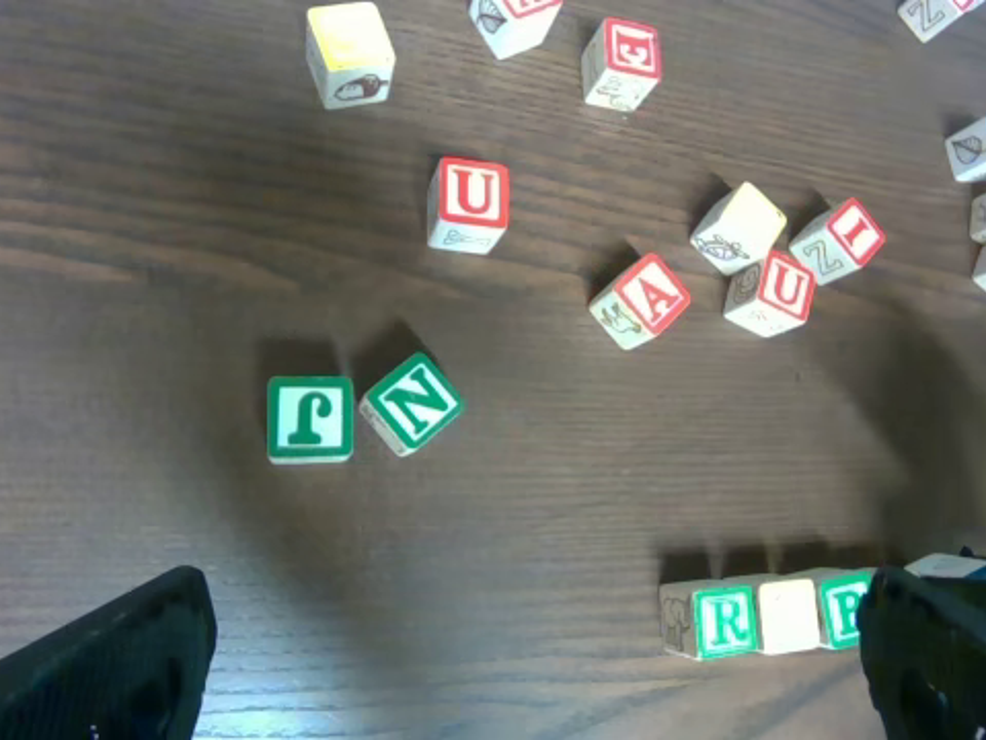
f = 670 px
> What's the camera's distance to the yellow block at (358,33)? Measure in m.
0.284 m.
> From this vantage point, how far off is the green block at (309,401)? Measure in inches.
9.8 in.
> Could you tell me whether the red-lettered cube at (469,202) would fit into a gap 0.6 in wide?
No.
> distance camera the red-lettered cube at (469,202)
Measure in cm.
28.6 cm.
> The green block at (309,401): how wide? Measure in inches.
1.2 in.
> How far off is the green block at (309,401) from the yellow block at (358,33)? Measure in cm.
16.0 cm.
